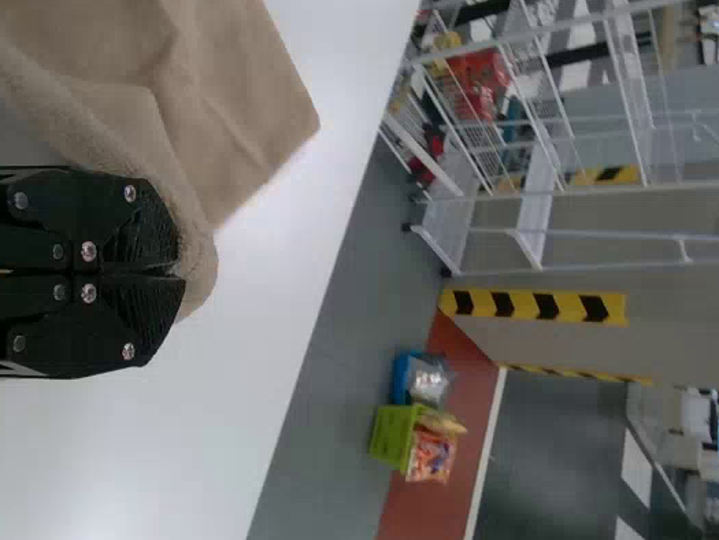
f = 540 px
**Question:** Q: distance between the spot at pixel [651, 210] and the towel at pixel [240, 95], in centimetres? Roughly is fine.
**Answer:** 210

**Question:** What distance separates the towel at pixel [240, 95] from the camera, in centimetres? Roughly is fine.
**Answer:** 52

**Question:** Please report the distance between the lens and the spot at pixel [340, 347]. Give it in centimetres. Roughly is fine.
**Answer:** 193

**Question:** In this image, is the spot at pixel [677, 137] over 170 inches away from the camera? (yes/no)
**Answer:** No

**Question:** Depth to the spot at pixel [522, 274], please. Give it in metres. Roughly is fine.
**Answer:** 2.32

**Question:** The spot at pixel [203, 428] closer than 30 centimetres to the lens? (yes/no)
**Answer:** No

